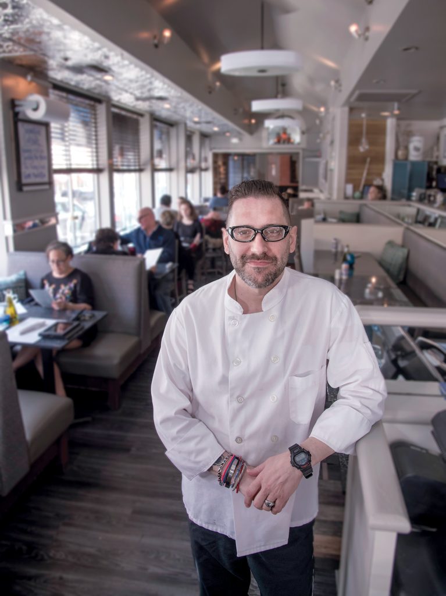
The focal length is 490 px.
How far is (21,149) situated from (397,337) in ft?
13.4

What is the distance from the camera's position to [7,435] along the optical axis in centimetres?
231

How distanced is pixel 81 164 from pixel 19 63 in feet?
7.36

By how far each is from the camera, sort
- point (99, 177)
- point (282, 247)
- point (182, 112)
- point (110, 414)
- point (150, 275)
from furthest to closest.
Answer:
point (182, 112)
point (99, 177)
point (150, 275)
point (110, 414)
point (282, 247)

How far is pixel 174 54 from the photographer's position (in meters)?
6.14

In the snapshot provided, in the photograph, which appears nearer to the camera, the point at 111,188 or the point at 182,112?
the point at 111,188

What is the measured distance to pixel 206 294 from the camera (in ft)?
4.29

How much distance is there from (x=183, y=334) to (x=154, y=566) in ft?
5.03

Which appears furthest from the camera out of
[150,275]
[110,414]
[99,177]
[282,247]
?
[99,177]

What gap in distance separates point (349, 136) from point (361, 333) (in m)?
10.7

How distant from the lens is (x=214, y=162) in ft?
55.7

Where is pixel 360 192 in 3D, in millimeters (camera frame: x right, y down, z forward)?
(3124, -2392, 11133)

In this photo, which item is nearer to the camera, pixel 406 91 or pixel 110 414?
pixel 110 414

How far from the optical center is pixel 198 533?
4.59 feet

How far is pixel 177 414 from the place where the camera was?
1249 millimetres

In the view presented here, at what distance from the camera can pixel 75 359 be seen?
12.4 feet

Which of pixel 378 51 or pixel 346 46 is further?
pixel 346 46

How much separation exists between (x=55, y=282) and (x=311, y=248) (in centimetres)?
305

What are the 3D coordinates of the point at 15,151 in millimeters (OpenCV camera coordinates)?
(-1990, -1407, 4707)

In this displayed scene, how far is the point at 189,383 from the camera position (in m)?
1.31

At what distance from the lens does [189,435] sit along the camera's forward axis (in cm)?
124

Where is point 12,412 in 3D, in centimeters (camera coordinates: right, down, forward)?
(-100, 54, 234)

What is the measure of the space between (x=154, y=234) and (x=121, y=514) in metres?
3.47
